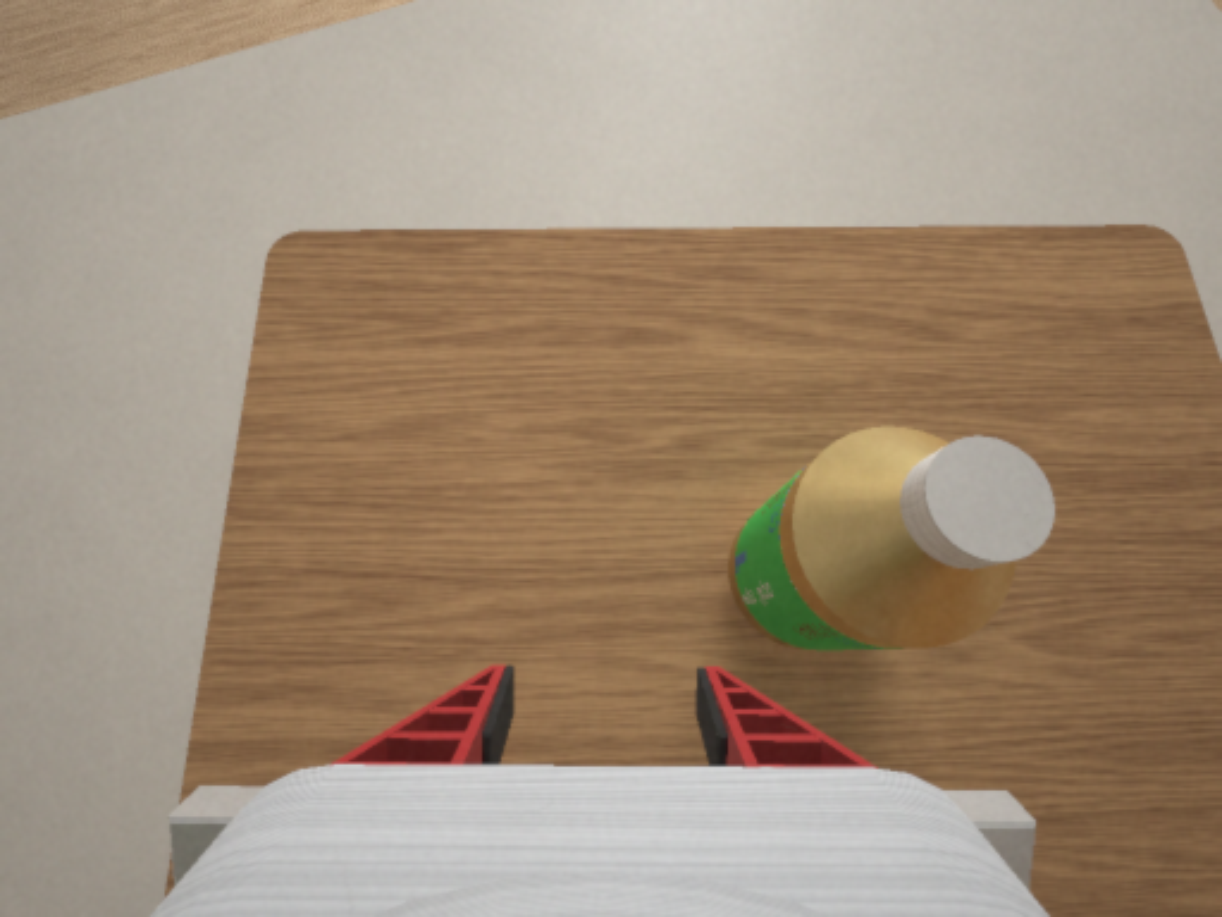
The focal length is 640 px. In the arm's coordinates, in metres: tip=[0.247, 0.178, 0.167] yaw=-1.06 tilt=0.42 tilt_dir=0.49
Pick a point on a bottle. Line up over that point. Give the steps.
Bottle: pixel (891, 543)
Where the gripper would land: (601, 669)
Error right in the image ≈ 0.075 m
Error up in the image ≈ 0.035 m
Image right, in the arm's axes = (cos(yaw), sin(yaw)) = (cos(-1.06), sin(-1.06)) = (0.489, -0.872)
Image up, in the arm's axes = (-sin(yaw), cos(yaw)) = (0.872, 0.489)
Move = error right * image right + error up * image up = 0.075 * (0.489, -0.872) + 0.035 * (0.872, 0.489) = (0.067, -0.048) m
New position = tip + move = (0.247, 0.178) + (0.067, -0.048) = (0.314, 0.130) m
Distance to move = sqrt(0.067^2 + (-0.048)^2) = 0.082 m
Lined up before moving (within 0.02 m)? 0.082 >= 0.02, so no
